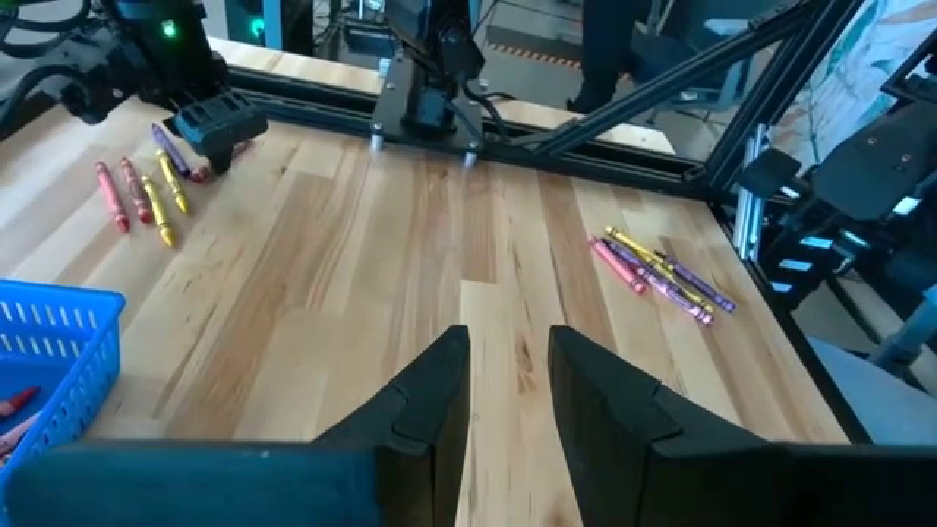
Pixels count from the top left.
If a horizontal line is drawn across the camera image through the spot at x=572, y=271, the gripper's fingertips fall below it.
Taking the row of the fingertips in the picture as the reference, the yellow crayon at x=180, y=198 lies above it.
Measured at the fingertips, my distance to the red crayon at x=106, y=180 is 17.2 inches.
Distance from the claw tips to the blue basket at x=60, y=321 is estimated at 11.3 inches.
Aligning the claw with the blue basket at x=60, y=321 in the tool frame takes 9.5 inches to the left and 2.5 inches down.
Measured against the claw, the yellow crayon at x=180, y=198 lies left.
